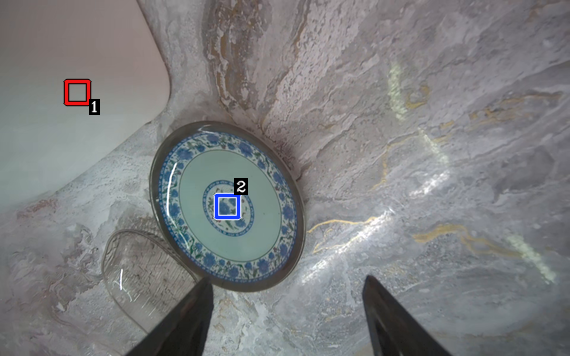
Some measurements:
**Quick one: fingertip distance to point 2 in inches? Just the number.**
4.4

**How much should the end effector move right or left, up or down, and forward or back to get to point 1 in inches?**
left 8.3, up 2.6, forward 5.9

